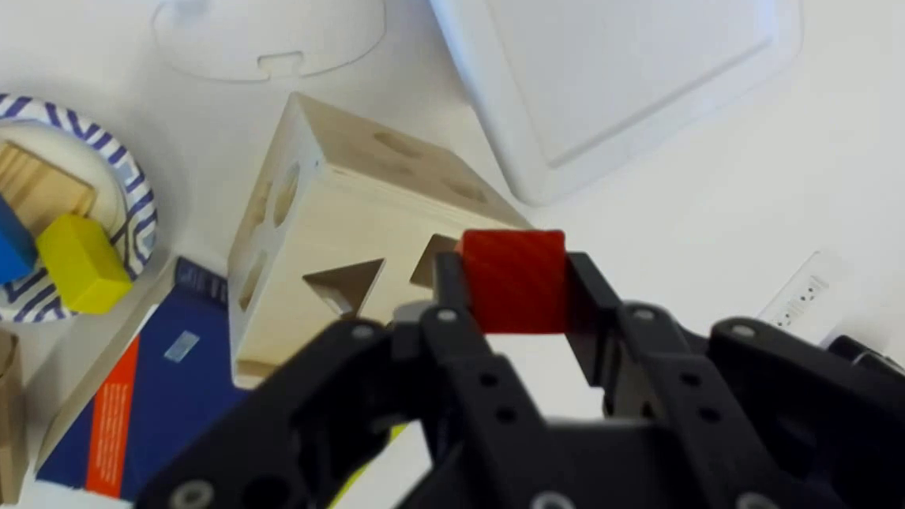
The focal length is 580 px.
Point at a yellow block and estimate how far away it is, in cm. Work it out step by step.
Position in the image: (78, 255)
Edge pixels: (59, 216), (107, 311)
Size in the image = sqrt((107 - 59)**2 + (311 - 216)**2) = 106 px
True size ~ 6.7 cm
Distance from the camera = focal length * true size / size in the image = 580 * 6.7 / 106 = 36.7 cm
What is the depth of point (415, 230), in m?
0.322
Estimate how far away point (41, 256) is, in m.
0.369
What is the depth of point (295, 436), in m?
0.091
